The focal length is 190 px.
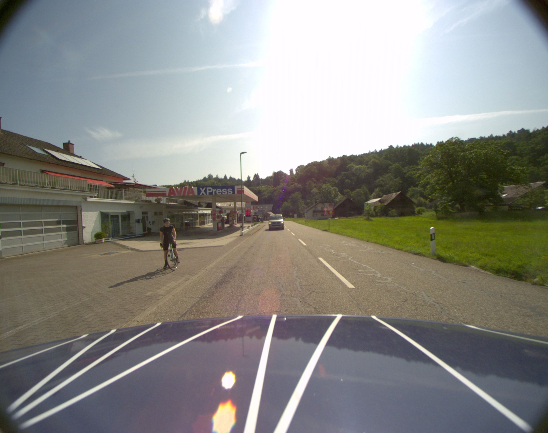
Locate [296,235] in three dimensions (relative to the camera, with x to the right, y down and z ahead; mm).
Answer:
(1820, 1382, 16162)

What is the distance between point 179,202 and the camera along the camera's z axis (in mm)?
30343

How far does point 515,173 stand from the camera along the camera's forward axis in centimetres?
3473

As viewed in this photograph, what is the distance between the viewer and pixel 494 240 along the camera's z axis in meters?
10.7

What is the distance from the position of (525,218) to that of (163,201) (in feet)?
164

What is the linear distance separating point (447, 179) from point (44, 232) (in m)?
60.1

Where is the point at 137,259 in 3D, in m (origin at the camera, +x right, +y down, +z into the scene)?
(-6.95, 2.06, 9.73)

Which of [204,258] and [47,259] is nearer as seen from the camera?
[204,258]

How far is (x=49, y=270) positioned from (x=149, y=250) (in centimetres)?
439

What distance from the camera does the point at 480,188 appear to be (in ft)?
116

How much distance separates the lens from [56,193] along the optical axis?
509 inches

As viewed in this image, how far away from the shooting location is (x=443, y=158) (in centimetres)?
4079

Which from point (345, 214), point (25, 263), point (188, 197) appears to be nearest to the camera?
point (25, 263)

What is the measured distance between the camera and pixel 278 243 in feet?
38.1

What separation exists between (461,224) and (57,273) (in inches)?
1411

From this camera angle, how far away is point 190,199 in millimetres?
28828

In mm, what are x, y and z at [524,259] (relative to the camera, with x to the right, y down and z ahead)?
(8235, 1364, 6366)

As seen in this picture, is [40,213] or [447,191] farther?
[447,191]

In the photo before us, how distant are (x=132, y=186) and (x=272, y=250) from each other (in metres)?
23.9

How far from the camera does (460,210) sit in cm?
3880

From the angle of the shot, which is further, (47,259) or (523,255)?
(47,259)

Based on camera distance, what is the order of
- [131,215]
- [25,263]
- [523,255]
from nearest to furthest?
1. [523,255]
2. [25,263]
3. [131,215]

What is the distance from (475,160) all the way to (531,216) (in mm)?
14513
